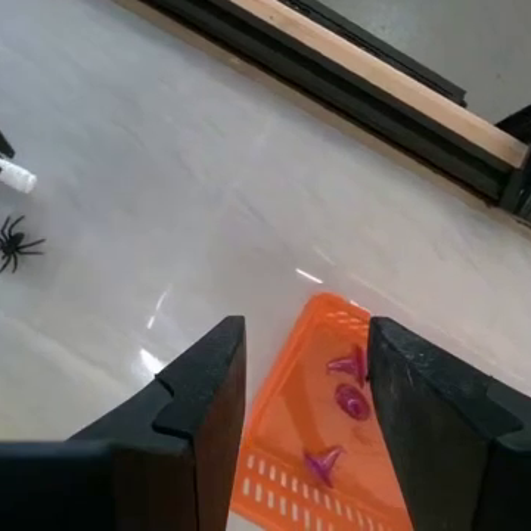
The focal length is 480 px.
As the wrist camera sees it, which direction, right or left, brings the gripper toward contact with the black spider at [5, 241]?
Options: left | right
left
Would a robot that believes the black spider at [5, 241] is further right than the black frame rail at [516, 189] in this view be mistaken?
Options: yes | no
yes
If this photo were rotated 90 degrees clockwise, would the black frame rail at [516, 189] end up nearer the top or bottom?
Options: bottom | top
bottom
